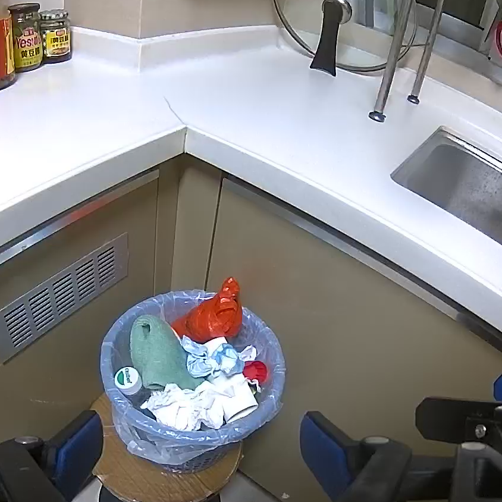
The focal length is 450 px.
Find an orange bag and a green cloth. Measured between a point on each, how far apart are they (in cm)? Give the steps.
Orange bag: pixel (217, 313), depth: about 59.7 cm
Green cloth: pixel (154, 354), depth: about 56.3 cm
Offset across the image: about 9.6 cm
Depth offset = 59.7 - 56.3 = 3.4 cm
Distance = sqrt(offset across the image^2 + depth offset^2) = sqrt(9.6^2 + 3.4^2) = 10.2 cm
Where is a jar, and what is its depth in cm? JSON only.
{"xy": [28, 37], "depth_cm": 62.7}
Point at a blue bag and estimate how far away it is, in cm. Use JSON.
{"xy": [154, 446], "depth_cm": 53.5}
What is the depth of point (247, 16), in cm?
80.4
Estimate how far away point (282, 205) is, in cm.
53.3
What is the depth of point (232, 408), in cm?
55.4
